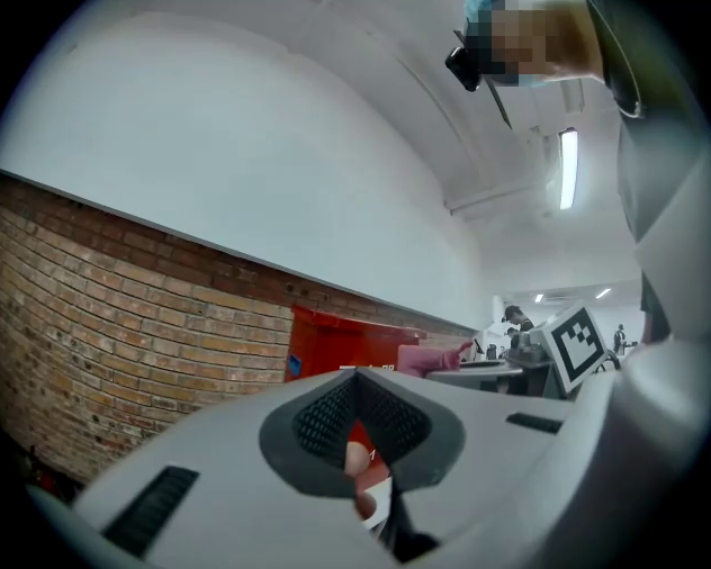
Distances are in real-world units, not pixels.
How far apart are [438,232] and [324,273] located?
1375 millimetres

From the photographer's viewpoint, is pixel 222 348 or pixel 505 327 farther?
pixel 505 327

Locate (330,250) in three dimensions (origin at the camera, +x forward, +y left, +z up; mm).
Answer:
(764, 116, 158)

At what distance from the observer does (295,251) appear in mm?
658

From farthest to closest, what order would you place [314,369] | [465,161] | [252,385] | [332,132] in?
[465,161] → [332,132] → [252,385] → [314,369]

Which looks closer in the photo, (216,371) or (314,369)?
(314,369)

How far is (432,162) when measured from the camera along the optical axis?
1763 mm

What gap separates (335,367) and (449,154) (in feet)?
7.61

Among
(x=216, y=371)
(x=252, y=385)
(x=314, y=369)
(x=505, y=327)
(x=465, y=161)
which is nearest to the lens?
(x=314, y=369)

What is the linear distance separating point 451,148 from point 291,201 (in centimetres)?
194.7

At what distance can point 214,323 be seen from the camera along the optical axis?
0.55 m

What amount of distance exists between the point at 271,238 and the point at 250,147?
437 millimetres

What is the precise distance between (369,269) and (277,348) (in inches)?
23.84

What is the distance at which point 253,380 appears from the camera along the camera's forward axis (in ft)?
2.00

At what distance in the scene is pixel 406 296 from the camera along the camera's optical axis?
111.9 centimetres

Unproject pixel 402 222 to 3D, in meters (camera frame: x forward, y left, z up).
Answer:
(1.167, -0.338, 0.453)

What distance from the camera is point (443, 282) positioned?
1.53 m

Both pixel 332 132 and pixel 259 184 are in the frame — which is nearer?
pixel 259 184

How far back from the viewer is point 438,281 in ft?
4.76

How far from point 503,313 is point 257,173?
16.448 feet

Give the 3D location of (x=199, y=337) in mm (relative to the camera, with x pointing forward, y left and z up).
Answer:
(501, 599, -206)

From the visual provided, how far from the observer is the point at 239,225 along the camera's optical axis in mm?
521

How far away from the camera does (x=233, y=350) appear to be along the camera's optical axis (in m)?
0.58
